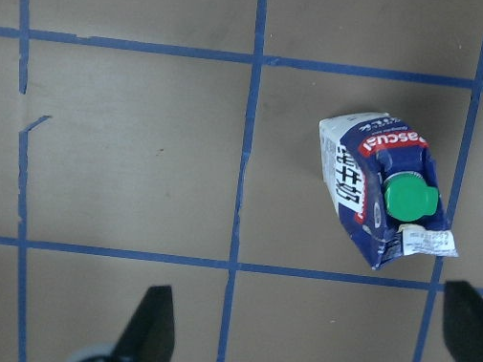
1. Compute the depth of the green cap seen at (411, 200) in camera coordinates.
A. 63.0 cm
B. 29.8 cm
B
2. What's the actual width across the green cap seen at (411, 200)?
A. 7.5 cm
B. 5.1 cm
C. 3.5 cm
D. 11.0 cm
C
